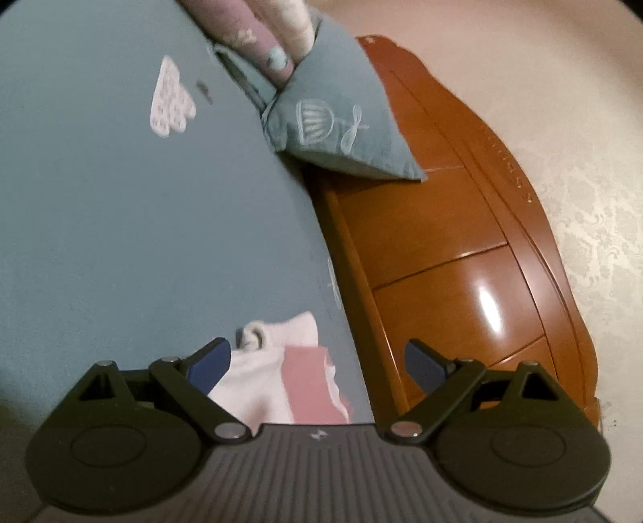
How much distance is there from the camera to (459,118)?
2.739 feet

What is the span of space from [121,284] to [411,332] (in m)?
0.565

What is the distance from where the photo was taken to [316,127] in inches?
22.06

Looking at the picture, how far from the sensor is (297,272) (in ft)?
1.464

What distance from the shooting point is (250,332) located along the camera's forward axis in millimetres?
235

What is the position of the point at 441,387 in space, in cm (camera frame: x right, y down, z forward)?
(3.7, 3.5, 7.9)

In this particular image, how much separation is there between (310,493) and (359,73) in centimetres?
79.3

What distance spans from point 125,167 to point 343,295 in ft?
1.756

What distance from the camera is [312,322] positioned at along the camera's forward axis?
0.370 meters

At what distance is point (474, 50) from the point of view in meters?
0.979

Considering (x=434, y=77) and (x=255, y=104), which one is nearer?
(x=255, y=104)

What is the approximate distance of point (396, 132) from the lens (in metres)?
0.683

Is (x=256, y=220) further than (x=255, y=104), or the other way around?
(x=255, y=104)

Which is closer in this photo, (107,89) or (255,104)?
(107,89)

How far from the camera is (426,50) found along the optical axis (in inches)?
40.62

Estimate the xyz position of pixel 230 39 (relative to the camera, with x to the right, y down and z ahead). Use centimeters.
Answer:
(-17.1, -44.8, 43.0)

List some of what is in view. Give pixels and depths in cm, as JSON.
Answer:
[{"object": "glossy orange-brown wooden headboard", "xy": [454, 258], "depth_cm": 64.3}]

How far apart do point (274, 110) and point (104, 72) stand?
0.452 m
